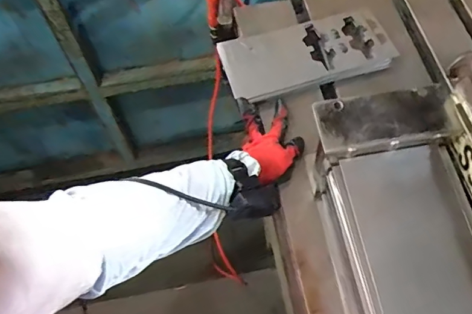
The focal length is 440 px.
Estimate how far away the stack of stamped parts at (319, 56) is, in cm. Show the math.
Opposite edges: (227, 75), (386, 34)
Actual span ≈ 26.5 cm
Apparent span = sqrt((386 - 227)^2 + (75 - 34)^2) = 164 px
Distance from the camera = focal length * actual span / apparent span = 440 * 26.5 / 164 = 71.1 cm
